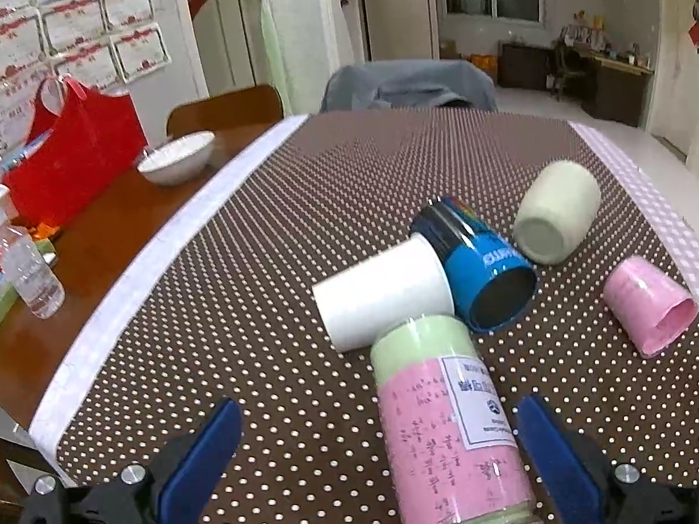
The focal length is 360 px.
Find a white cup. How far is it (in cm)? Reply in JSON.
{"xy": [402, 283], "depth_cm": 23.9}
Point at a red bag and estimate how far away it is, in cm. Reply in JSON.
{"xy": [94, 140], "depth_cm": 60.8}
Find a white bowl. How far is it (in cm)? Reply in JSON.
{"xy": [177, 161], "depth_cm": 53.2}
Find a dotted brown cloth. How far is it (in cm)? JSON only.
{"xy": [303, 512], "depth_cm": 18.5}
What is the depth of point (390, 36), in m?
2.931
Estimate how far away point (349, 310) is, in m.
0.238
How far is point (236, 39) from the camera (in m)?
1.718
